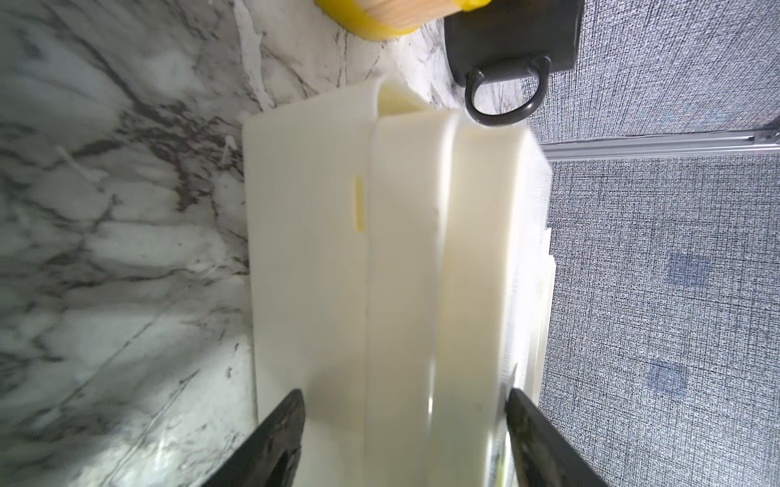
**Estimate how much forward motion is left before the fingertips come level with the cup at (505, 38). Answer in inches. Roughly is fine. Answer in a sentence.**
Counting only the direction the gripper points, the cup at (505, 38) is ahead of the jaw tips by 8 inches.

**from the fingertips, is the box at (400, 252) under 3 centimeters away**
nope

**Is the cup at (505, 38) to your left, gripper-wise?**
nope

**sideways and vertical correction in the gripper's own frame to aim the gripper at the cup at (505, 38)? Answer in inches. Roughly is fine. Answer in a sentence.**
Move the gripper 3 inches to the right and 5 inches up.

